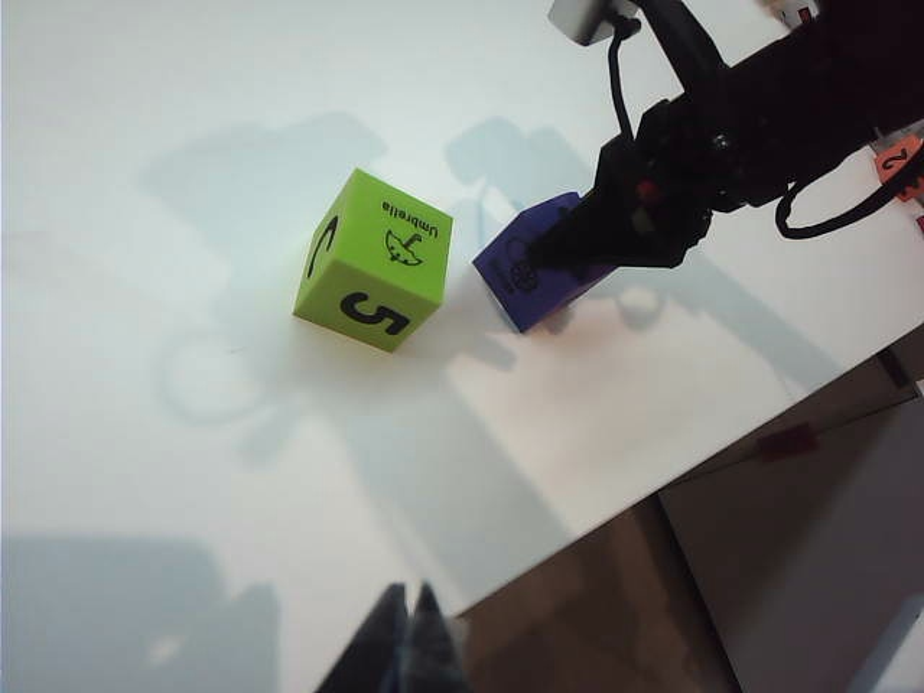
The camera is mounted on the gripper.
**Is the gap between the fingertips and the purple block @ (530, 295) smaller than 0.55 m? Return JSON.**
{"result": true}

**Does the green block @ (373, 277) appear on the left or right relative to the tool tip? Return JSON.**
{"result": "left"}

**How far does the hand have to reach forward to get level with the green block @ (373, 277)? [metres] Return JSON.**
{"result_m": 0.179}

